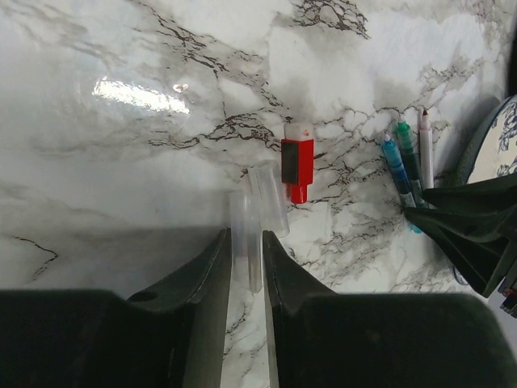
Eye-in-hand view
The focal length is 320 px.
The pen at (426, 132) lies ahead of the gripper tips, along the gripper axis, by 11.9 cm.
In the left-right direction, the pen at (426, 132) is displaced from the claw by 13.8 cm to the right.
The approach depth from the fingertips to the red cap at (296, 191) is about 2.7 cm.
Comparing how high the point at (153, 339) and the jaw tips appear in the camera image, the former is lower.
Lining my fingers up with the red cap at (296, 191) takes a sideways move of 2.5 cm to the right.
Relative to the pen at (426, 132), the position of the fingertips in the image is lower.
